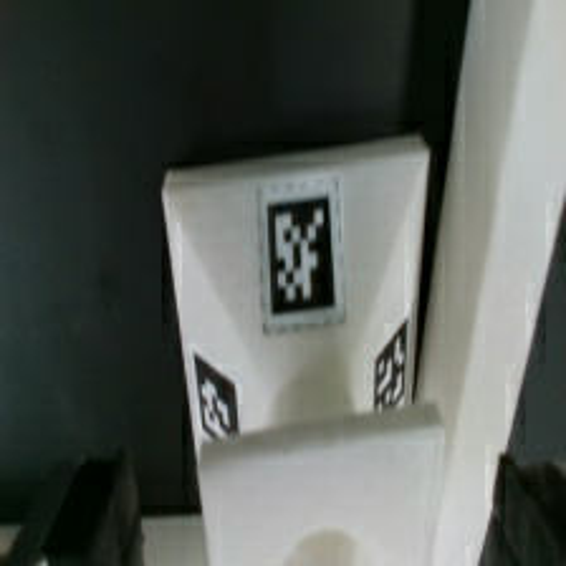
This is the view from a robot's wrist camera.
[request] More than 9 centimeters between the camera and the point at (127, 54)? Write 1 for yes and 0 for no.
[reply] 1
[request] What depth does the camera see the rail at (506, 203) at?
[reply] 11 centimeters
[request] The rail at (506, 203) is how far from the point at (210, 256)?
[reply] 9 centimeters
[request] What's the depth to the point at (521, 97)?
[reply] 10 centimeters
